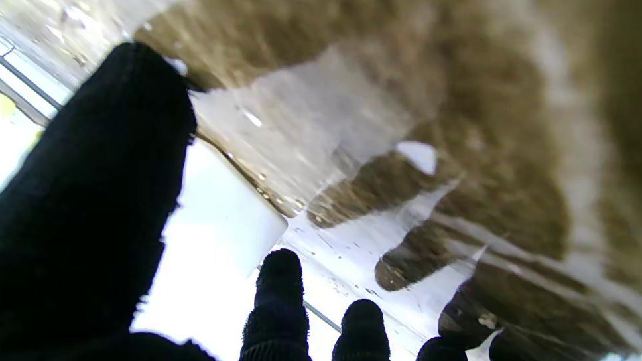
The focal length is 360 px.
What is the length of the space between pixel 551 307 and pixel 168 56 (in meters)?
0.09

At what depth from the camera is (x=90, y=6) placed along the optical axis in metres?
0.09

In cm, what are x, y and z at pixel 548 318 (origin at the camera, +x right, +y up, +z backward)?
(4.0, -2.4, -6.0)

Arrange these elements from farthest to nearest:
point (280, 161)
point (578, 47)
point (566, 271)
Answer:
point (280, 161)
point (566, 271)
point (578, 47)

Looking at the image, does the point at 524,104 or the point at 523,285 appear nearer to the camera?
the point at 524,104

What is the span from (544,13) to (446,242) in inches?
1.84

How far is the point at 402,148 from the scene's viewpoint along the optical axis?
47mm

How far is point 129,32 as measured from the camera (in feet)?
0.28

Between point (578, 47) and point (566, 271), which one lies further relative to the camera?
point (566, 271)

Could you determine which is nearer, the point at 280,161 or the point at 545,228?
the point at 545,228

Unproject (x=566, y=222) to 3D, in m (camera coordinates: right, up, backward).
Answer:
(0.026, -0.005, -0.037)

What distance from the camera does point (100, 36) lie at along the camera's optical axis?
0.340 feet

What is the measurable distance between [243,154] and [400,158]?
0.225 feet

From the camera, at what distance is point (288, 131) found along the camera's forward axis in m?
0.07

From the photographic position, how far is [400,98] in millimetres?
38

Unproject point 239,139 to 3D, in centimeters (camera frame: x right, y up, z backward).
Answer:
(-2.1, 1.1, -9.7)

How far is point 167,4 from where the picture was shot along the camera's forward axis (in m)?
0.06

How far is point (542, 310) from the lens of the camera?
59 mm

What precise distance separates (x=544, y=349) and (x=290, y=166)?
7.0 centimetres

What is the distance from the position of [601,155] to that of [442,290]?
0.07m

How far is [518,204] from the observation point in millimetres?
40

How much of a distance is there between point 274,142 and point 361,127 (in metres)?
0.03

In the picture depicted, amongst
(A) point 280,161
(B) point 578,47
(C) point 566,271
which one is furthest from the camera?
(A) point 280,161
